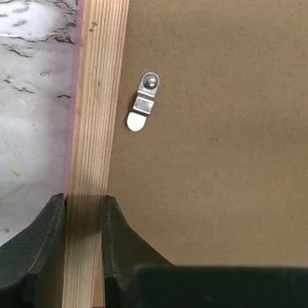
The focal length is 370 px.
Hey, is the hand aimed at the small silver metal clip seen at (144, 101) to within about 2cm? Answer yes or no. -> No
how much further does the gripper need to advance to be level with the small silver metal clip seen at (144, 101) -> Something like 36mm.
